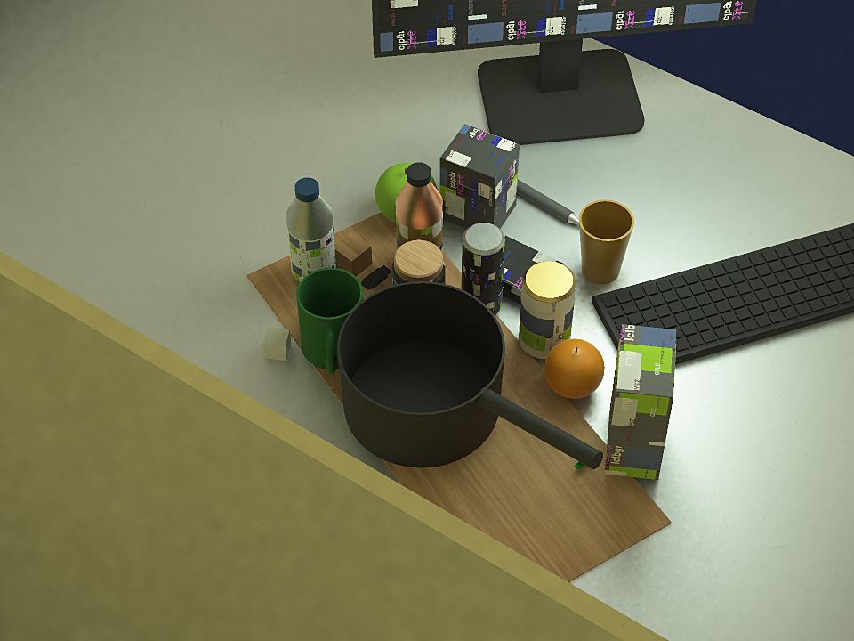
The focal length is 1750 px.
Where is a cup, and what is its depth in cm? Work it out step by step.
Location: (604, 239)
Edges: (606, 199), (606, 283)
Apparent span = 283 − 199 = 84 px
True span ≈ 11.0 cm
Depth = focal length × true span / apparent span = 1750 × 11.0 / 84 = 229.2 cm
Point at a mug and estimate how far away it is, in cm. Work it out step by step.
Location: (326, 301)
Edges: (307, 359), (338, 269)
Apparent span = √((338 − 307)² + (359 − 269)²) = 95 px
True span ≈ 12.1 cm
Depth = focal length × true span / apparent span = 1750 × 12.1 / 95 = 222.9 cm
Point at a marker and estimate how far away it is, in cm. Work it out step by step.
Location: (546, 203)
Edges: (517, 186), (578, 222)
Apparent span = √((578 − 517)² + (222 − 186)²) = 71 px
True span ≈ 10.0 cm
Depth = focal length × true span / apparent span = 1750 × 10.0 / 71 = 246.5 cm
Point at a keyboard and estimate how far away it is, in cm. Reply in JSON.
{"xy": [741, 296], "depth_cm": 225.8}
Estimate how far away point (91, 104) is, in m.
2.502
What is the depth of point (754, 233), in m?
2.346
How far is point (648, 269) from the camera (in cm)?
230.8
